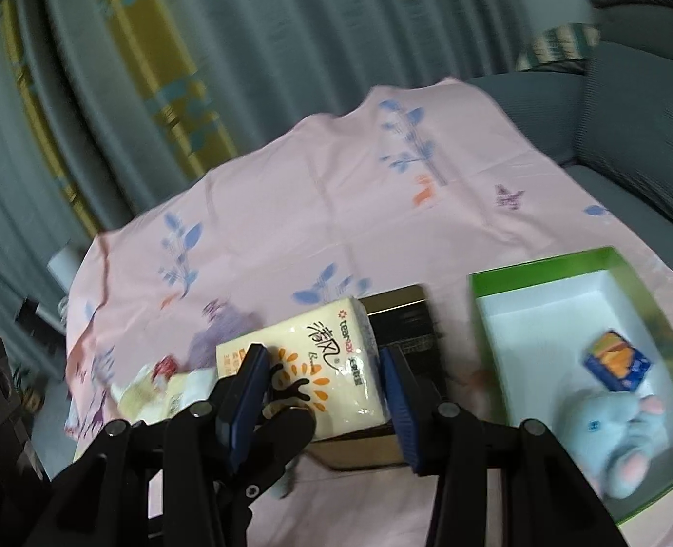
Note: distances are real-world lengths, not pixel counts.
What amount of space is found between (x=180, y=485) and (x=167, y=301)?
67.4cm

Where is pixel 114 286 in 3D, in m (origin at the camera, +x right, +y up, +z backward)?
(-0.612, -0.034, -0.660)

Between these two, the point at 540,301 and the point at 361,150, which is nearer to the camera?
the point at 540,301

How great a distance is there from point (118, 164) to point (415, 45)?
3.875 ft

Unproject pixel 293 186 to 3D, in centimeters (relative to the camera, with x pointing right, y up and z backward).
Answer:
(-8.8, 18.0, -60.2)

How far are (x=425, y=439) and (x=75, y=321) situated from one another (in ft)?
3.00

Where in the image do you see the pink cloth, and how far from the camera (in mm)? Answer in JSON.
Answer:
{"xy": [326, 212], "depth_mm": 599}

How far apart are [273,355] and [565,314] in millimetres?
338

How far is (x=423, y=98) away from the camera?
564 millimetres

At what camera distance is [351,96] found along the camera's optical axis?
2.979 feet

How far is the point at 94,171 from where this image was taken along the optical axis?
84.3 centimetres

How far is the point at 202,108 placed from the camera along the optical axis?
2.800 ft

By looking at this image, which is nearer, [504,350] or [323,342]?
[323,342]

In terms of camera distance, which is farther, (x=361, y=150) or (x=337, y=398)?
(x=361, y=150)

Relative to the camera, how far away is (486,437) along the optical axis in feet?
0.21

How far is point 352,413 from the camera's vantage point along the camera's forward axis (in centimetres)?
9.6

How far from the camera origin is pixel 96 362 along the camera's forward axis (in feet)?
1.74

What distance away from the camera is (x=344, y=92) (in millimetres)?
892
